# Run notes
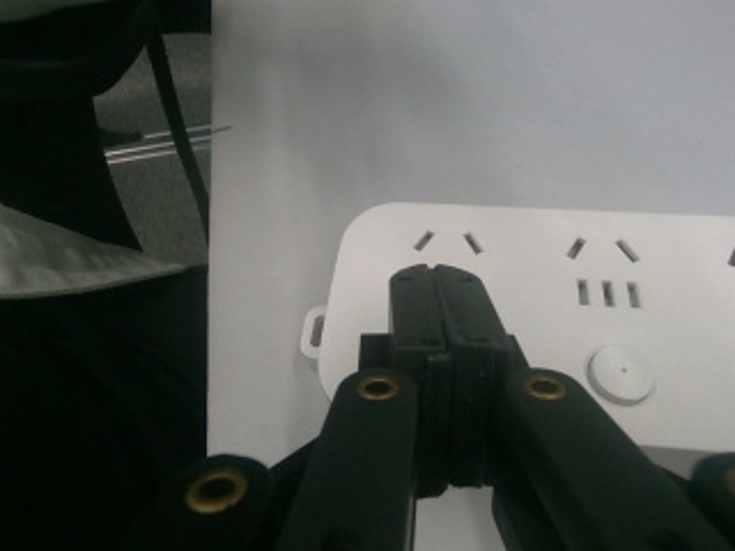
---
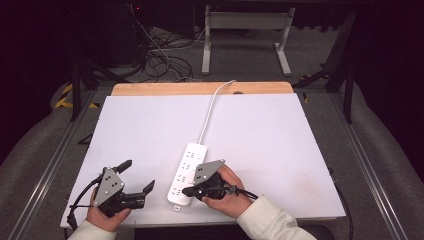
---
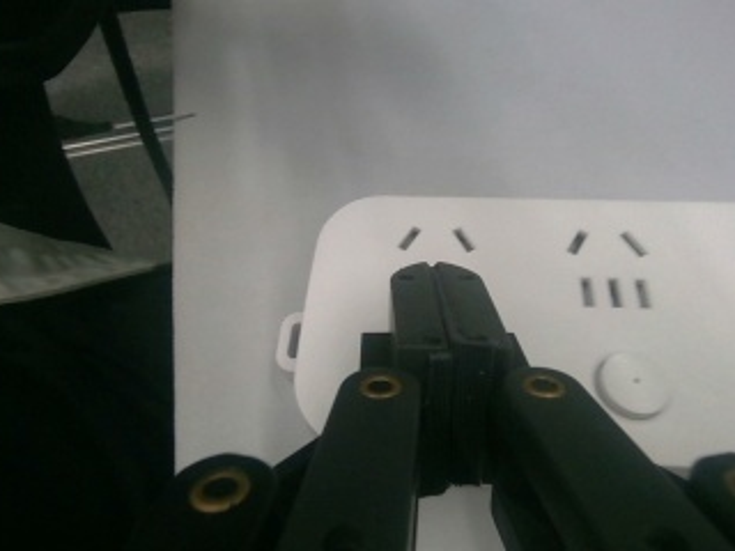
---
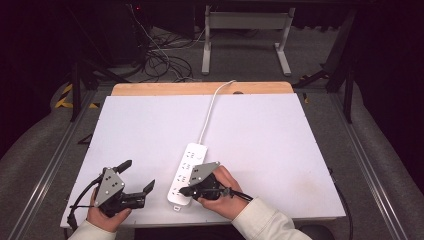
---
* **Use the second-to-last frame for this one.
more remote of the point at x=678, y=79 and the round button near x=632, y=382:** point at x=678, y=79
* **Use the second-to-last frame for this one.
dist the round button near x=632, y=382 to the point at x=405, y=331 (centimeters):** 5.7
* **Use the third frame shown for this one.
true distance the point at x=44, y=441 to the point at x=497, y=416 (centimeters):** 17.8
